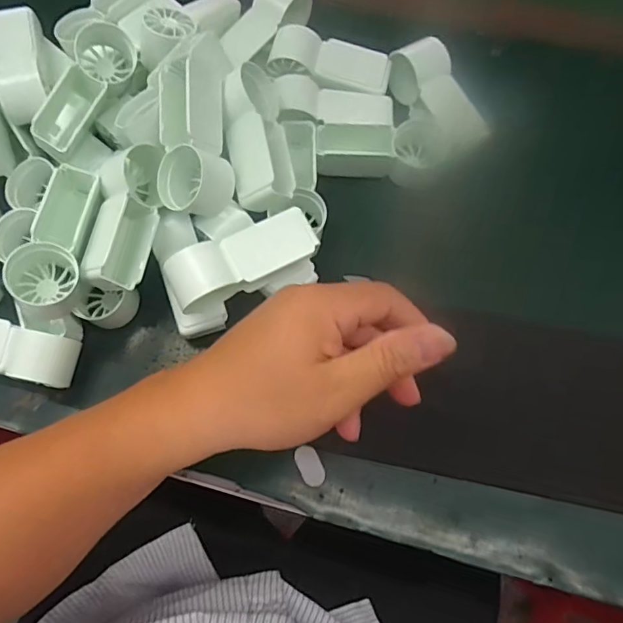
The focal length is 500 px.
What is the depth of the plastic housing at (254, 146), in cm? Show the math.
Endpoints: (242, 64), (272, 209)
Actual span ~ 9.8 cm
Apparent span = sqrt((272 - 242)**2 + (209 - 64)**2) = 148 px
Distance = focal length * actual span / apparent span = 500 * 9.8 / 148 = 33.1 cm
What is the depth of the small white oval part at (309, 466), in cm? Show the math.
Endpoints: (301, 446), (319, 487)
Actual span ~ 2.9 cm
Apparent span = sqrt((319 - 301)**2 + (487 - 446)**2) = 45 px
Distance = focal length * actual span / apparent span = 500 * 2.9 / 45 = 32.2 cm
